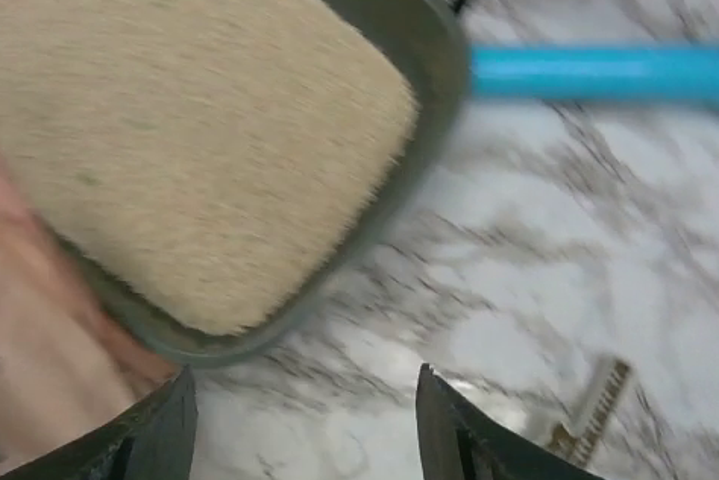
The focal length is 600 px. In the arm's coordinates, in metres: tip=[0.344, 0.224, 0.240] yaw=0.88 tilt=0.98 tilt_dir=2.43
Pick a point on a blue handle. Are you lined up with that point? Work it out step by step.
Blue handle: pixel (630, 70)
Going straight down, the gripper lands at: (311, 377)
Gap right in the image ≈ 0.199 m
Gap up in the image ≈ 0.185 m
Image right, in the arm's axes = (cos(yaw), sin(yaw)) = (cos(0.88), sin(0.88)) = (0.637, 0.771)
Image up, in the arm's axes = (-sin(yaw), cos(yaw)) = (-0.771, 0.637)
Move = gap right × image right + gap up × image up = 0.199 × (0.637, 0.771) + 0.185 × (-0.771, 0.637) = (-0.016, 0.271) m
Target = tip + move = (0.344, 0.224) + (-0.016, 0.271) = (0.328, 0.495) m
Length of the move = √((-0.016)² + 0.271²) = 0.271 m
Lined up (within 0.02 m)? 0.271 ≥ 0.02, so no
